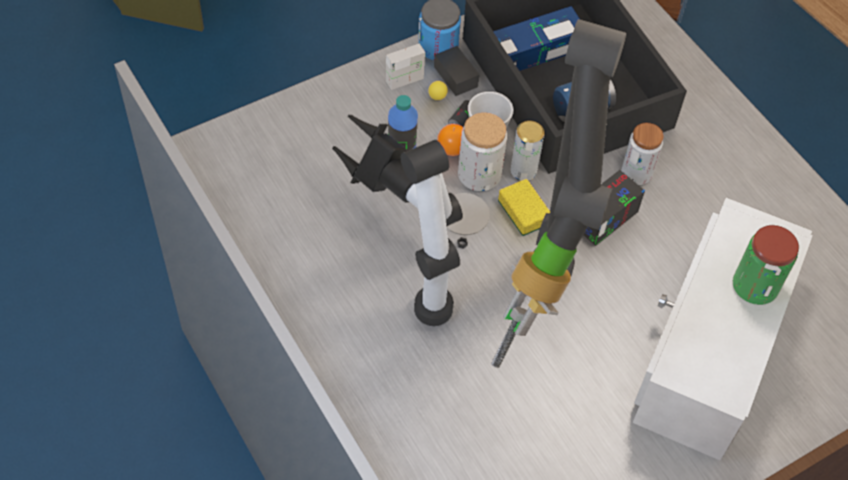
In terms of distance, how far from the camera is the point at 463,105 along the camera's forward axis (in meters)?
2.551

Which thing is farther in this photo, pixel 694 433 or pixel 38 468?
pixel 38 468

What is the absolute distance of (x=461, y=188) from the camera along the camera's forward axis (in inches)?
97.39

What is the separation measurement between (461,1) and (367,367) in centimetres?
183.8

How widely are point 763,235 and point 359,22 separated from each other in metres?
1.939

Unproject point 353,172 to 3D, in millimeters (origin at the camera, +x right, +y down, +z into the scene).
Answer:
(-135, -129, 2361)

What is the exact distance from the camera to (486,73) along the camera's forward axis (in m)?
2.631

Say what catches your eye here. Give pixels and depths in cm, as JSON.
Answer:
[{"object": "ball", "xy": [438, 90], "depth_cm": 256.7}, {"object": "box", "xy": [538, 38], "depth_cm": 260.4}]

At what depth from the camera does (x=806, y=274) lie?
94.13 inches

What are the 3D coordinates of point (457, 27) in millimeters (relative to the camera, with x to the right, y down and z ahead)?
(70, -445, 2592)

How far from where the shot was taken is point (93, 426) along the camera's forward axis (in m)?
2.972

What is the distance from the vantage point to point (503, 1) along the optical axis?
2637 mm

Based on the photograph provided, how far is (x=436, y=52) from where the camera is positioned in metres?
2.630

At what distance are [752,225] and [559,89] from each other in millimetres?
510

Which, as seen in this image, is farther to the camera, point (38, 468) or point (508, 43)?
point (38, 468)

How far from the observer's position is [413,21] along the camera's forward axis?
374.1cm

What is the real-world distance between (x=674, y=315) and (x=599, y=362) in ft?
0.599

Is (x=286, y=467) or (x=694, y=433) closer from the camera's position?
(x=694, y=433)
